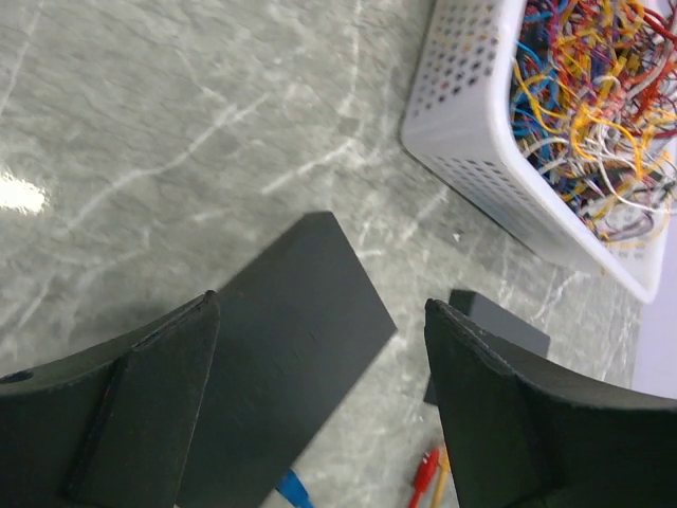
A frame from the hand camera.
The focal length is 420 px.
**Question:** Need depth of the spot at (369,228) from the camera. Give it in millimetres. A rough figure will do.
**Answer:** Roughly 299 millimeters.

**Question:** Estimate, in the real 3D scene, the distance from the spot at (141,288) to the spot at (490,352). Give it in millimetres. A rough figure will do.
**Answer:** Roughly 169 millimeters.

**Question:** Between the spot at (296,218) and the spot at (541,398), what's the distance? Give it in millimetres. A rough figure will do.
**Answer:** Roughly 206 millimeters.

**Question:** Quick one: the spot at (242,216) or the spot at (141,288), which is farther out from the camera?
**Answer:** The spot at (242,216).

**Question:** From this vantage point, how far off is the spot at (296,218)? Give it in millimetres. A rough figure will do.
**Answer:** Roughly 258 millimeters.

